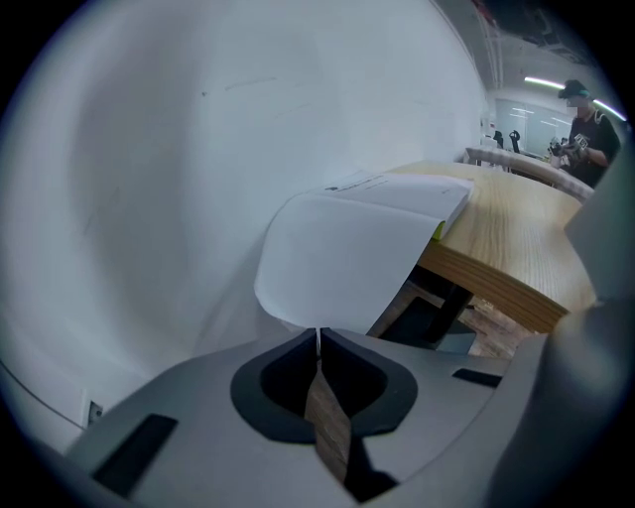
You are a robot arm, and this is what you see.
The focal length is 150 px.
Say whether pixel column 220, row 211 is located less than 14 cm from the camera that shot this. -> No.
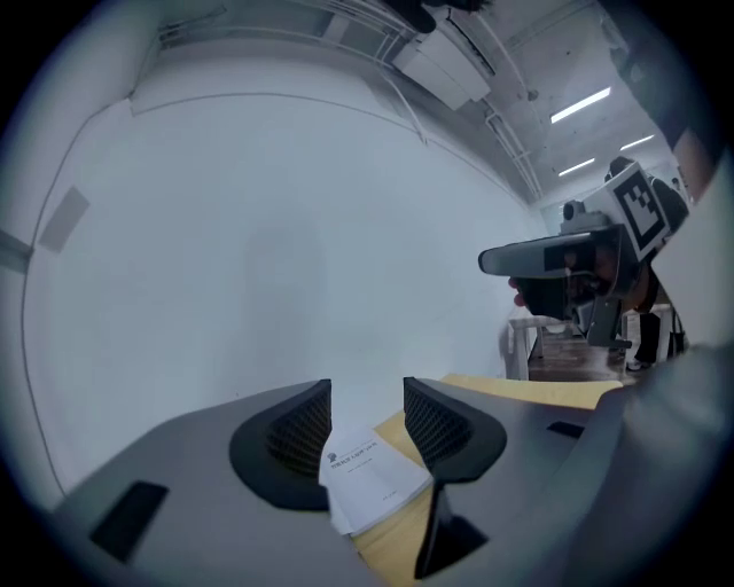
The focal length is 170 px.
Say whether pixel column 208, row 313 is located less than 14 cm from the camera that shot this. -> No.
